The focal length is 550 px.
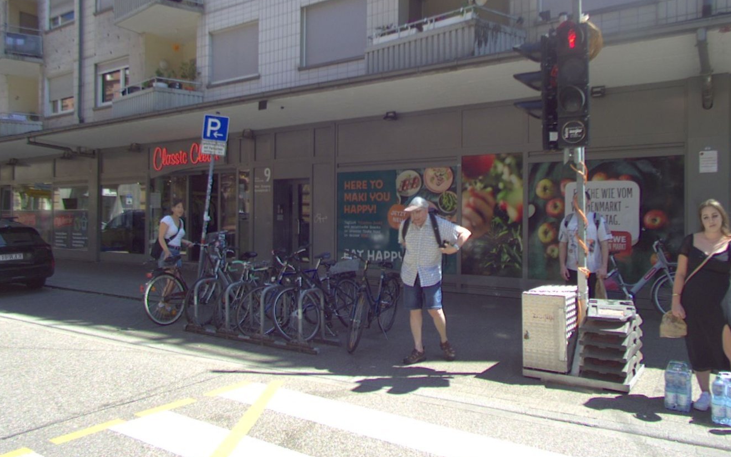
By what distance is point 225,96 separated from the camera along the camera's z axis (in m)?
13.1

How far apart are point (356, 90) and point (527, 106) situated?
2.94 m

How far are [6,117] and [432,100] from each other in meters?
17.8

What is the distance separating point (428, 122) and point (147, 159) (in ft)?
29.7

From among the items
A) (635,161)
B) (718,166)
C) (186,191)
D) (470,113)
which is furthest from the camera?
(186,191)

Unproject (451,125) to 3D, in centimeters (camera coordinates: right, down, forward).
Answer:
(160, -187, 1027)

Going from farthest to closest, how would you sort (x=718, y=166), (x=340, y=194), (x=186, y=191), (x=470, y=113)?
(x=186, y=191) > (x=340, y=194) > (x=470, y=113) > (x=718, y=166)

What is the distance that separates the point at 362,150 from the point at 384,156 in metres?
0.59

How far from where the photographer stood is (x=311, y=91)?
31.8 ft

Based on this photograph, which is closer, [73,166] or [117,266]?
[117,266]

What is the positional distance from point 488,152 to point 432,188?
4.14 feet

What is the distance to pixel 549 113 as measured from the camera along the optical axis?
30.3ft

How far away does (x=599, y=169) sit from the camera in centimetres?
881

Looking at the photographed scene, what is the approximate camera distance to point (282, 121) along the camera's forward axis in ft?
39.5

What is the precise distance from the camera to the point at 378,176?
11.2 metres

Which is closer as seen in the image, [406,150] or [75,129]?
[406,150]

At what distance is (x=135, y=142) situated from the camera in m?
15.3

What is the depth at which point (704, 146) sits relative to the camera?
801 cm

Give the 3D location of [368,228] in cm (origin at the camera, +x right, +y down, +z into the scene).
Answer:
(7, 0, 1134)

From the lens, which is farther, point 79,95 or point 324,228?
point 79,95

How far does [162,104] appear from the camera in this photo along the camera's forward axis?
12.8 meters

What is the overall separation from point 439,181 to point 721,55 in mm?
4730

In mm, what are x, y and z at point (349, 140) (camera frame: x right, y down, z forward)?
(-333, -1793, 11559)
